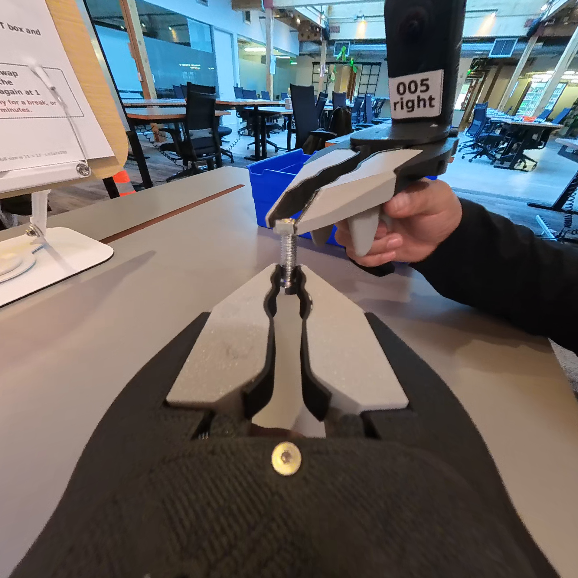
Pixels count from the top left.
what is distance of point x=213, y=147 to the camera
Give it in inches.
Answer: About 115.8 inches.
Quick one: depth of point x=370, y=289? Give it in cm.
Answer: 31.8 centimetres, roughly.
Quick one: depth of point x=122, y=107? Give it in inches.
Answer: Estimated at 25.8 inches.
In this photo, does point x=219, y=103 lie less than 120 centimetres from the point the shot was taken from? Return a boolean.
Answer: False
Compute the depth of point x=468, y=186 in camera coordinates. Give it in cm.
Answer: Estimated at 366.4 centimetres.
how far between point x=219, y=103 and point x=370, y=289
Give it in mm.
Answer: roughly 3690 millimetres
